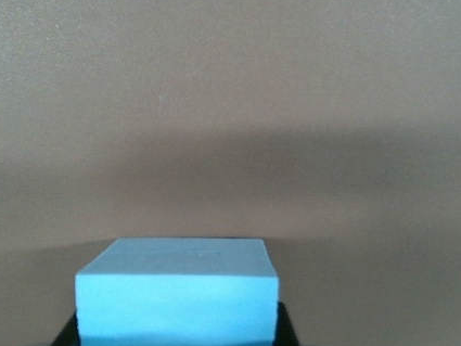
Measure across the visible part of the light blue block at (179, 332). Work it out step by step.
Real size ≈ 6.0 cm
Endpoints: (79, 332), (273, 332)
Size in pixels = 273 - 79 = 194 px
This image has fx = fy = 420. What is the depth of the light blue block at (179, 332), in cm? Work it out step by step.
Distance from the camera = focal length * real size / size in pixels = 420 * 6.0 / 194 = 13.0 cm
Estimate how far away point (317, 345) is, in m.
0.20
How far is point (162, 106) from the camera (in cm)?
17.2
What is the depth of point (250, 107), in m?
0.17
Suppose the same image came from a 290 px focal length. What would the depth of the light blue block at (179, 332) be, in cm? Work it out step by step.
Distance from the camera = focal length * real size / size in pixels = 290 * 6.0 / 194 = 9.0 cm
